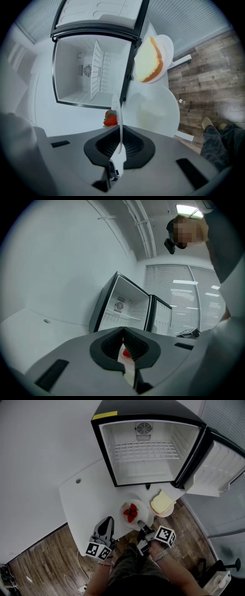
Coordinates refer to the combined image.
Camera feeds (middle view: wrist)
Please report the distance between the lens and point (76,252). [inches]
That's 14.5 in.

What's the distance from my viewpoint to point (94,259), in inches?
Close to 21.6 in.

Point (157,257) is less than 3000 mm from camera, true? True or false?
True

